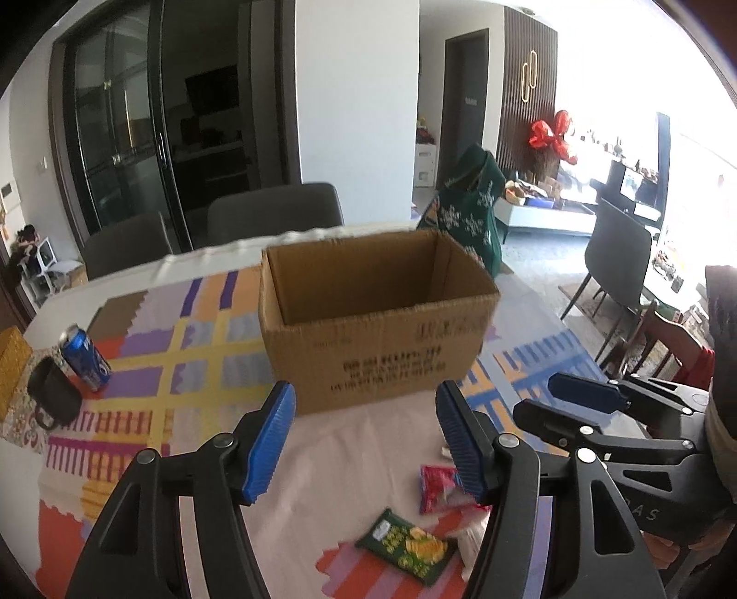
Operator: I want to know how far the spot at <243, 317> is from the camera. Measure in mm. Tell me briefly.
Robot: Measured from the camera, the spot at <243, 317> is 454 mm away.
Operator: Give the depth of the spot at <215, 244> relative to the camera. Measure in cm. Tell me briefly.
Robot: The distance between the lens and the spot at <215, 244> is 67.3 cm.
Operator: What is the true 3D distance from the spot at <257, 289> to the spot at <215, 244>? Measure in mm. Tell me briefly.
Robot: The real-world distance between the spot at <257, 289> and the spot at <215, 244> is approximately 289 mm.
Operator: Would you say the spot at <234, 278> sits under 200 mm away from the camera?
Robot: no
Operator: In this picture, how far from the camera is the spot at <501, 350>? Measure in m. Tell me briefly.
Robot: The depth of the spot at <501, 350> is 0.399 m.
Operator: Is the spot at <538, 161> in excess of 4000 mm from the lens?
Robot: no
